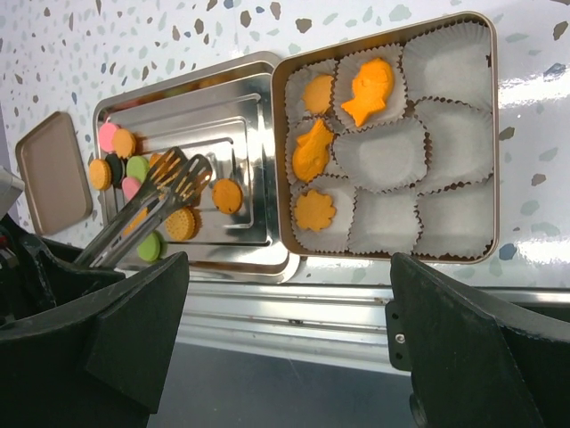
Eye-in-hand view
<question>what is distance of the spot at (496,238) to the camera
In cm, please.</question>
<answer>25.1 cm</answer>
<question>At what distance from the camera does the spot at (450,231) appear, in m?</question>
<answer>0.310 m</answer>
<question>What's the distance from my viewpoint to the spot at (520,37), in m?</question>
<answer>0.276 m</answer>
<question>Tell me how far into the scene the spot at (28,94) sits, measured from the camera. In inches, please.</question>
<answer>25.2 in</answer>
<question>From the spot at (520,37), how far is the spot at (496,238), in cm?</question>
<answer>16.5 cm</answer>
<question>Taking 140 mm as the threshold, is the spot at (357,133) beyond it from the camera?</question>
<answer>Yes</answer>
